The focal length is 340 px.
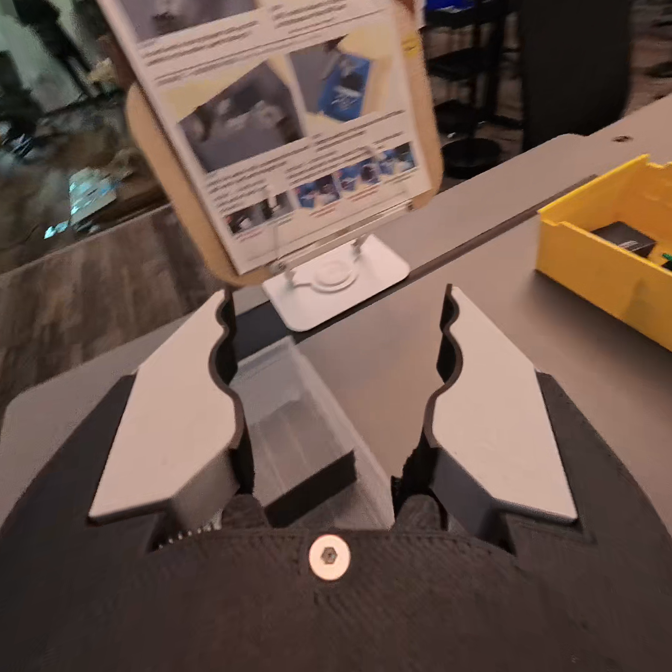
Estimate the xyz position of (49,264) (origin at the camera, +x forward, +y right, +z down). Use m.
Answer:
(2.318, -1.922, -0.488)

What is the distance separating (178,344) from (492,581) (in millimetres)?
90

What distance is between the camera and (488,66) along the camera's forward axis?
207.2 centimetres

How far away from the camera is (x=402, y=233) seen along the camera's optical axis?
2.100 ft

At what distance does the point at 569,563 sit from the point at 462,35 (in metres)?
4.613

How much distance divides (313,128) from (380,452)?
1.239 ft

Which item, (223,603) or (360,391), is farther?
(360,391)

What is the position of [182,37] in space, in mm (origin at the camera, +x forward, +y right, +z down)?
(311, -144, -282)

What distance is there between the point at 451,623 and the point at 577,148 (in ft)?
3.103

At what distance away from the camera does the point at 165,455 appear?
0.233ft

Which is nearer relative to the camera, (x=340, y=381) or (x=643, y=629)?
(x=643, y=629)

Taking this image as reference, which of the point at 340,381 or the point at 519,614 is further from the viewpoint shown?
the point at 340,381

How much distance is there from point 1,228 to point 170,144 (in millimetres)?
3710

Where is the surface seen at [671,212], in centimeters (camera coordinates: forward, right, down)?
(48.7, 48.9, -18.2)

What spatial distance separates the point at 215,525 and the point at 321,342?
43.9cm

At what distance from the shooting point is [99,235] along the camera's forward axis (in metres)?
2.432

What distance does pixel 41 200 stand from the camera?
309.9 cm

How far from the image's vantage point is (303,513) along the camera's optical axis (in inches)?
14.54

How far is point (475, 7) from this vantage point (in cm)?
150.7

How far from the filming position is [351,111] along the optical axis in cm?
39.1

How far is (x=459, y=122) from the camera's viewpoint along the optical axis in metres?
2.239
